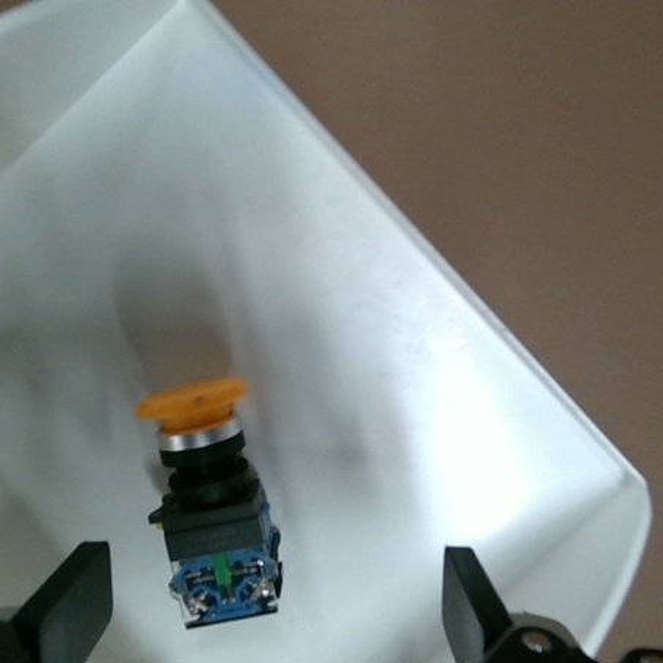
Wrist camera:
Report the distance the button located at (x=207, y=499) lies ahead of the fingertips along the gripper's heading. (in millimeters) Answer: Looks like 19 millimeters.
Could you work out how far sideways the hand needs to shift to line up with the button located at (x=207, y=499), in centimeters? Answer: 2.5 centimeters left or so.
